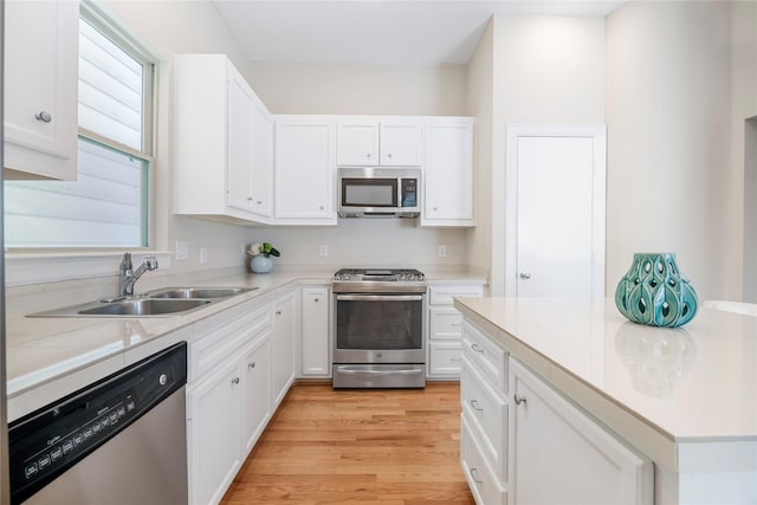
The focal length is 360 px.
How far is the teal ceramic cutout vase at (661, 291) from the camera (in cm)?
102.9
